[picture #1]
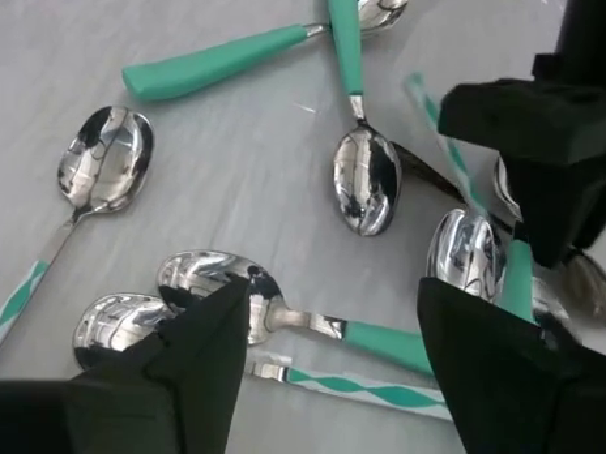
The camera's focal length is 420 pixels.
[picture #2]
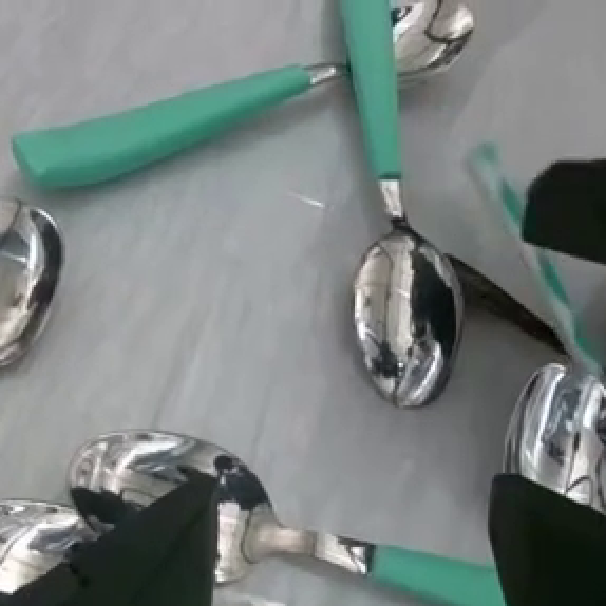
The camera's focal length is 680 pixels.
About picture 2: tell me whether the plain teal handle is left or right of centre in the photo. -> Left
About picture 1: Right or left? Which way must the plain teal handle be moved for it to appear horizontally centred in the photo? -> Right
